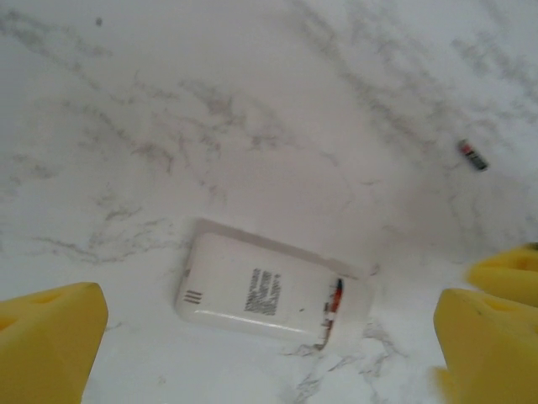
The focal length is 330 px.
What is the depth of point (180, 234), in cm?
20.2
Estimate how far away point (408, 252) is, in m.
0.29
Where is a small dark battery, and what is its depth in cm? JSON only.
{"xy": [466, 149], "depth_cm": 33.3}
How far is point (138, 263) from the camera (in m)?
0.19
